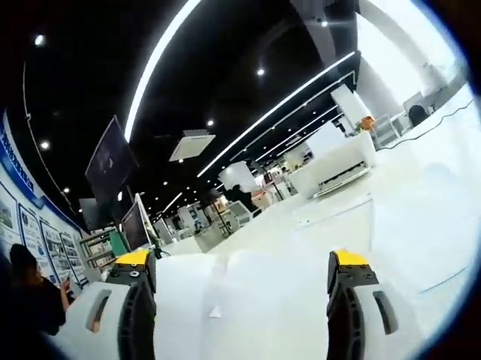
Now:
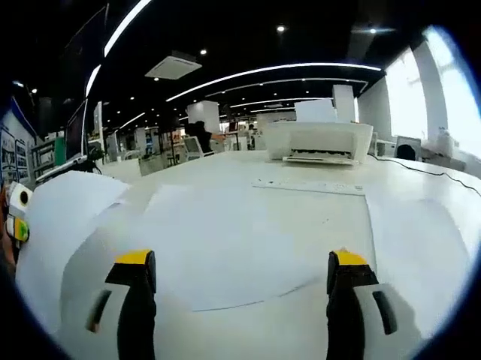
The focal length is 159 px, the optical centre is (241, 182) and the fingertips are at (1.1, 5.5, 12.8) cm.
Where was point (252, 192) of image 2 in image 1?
[296, 236]
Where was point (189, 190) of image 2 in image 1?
[254, 249]
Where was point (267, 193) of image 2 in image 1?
[307, 232]
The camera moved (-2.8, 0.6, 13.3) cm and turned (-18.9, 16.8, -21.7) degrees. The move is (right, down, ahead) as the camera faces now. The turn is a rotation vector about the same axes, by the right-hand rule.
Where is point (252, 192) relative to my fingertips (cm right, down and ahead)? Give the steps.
Match in image 1: (296, 236)
Lens distortion: too large to triangulate
Estimated depth ≈ 30.5 cm
Right of the camera = (x - centre x) · depth / focal length = (252 - 241) · 30.5 / 159 = 2.1 cm
Down from the camera = (y - centre y) · depth / focal length = (192 - 182) · 30.5 / 159 = 1.9 cm
Offset = (right, down, depth) - fingertips = (2.1, 1.9, 30.5) - (1.1, 5.5, 12.8) = (1.0, -3.6, 17.7) cm
Would closing now pinch that exact spot? no
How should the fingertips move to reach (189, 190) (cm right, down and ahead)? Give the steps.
Match in image 1: (254, 249)
Lens distortion: small
With the camera's turn undone = (254, 249) rotated by (18.9, -16.8, 21.7) degrees = (193, 187)
Parallax in x = 193 - 189 = 4 px, too small to triangulate
Estimated depth ≈ 35.2 cm
Right of the camera ≈ -11.9 cm
Down from the camera ≈ 1.8 cm
Offset = (right, down, depth) - fingertips = (-11.9, 1.8, 35.2) - (1.1, 5.5, 12.8) = (-13.0, -3.7, 22.4) cm
Would closing now pinch that exact spot? no
